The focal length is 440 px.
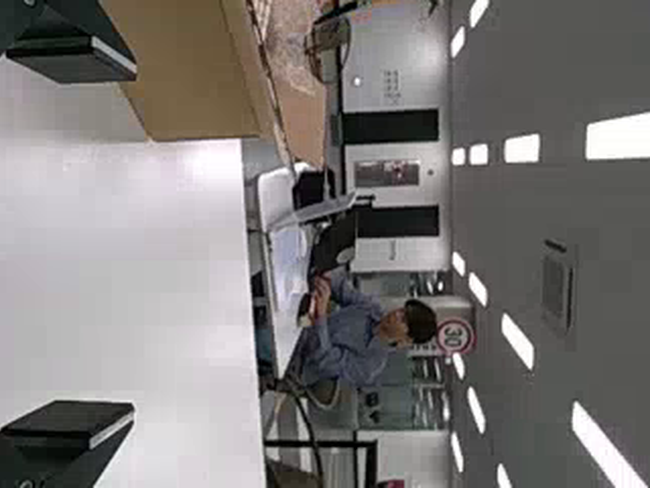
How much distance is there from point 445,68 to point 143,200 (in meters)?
8.395

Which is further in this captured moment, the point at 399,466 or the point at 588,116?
the point at 399,466

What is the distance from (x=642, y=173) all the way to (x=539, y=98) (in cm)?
194.3

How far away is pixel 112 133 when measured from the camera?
365mm

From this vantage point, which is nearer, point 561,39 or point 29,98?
point 29,98

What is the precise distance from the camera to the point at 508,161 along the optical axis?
5.091 meters

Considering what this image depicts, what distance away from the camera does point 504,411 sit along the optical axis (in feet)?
17.091

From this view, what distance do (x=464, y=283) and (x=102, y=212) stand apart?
749.0 centimetres

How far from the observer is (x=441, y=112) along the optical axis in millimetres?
7881

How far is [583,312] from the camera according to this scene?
331.8cm

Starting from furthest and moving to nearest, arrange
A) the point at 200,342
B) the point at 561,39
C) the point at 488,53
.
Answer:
the point at 488,53 → the point at 561,39 → the point at 200,342

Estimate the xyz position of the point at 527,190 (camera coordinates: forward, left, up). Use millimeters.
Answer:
(4539, -2146, 572)

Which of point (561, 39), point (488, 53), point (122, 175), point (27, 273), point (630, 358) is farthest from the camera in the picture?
point (488, 53)

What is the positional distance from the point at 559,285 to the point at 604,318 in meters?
0.755

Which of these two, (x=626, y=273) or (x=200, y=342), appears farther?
(x=626, y=273)

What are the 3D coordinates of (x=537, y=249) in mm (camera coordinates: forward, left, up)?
(4235, -2104, -50)

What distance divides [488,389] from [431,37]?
604.5 centimetres

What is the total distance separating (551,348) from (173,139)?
4.270 meters

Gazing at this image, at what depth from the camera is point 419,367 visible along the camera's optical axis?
8250mm

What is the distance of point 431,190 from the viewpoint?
26.016 ft

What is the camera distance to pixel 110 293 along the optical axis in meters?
0.359

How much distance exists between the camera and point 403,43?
7.835 meters

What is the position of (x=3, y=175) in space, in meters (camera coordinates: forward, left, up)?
(0.265, 0.188, 0.040)
